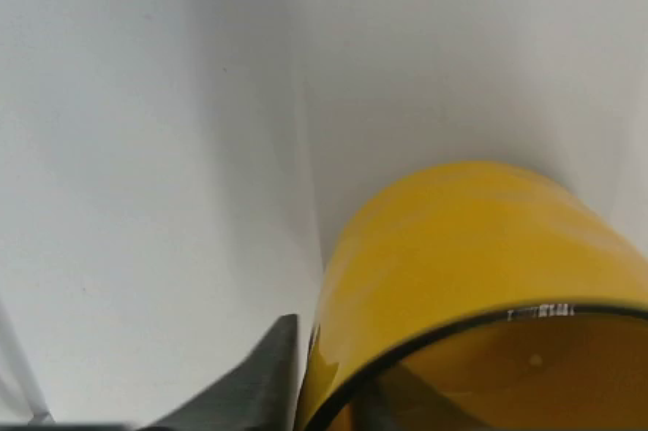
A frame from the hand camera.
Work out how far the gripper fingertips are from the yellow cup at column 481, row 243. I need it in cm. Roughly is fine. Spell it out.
Five centimetres
